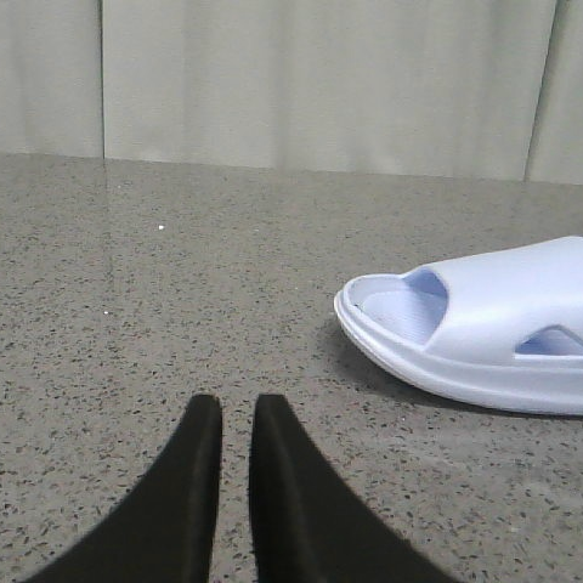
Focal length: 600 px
Estimate the left/right move needed to align the gripper with the slipper. Report lengths in meters.
=> right: 0.115 m
If the hand keeps moving straight where it points, how far until the fingertips are level with the slipper (meters)?
=> around 0.131 m
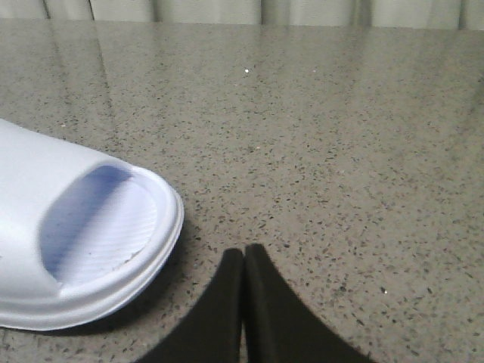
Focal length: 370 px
Estimate the left/right move needed to align the gripper with the slipper located at 75,241. Report lengths in meters.
=> left: 0.073 m
If the hand keeps moving straight where it points, how far until the fingertips are level with the slipper located at 75,241 (meters)?
=> around 0.043 m
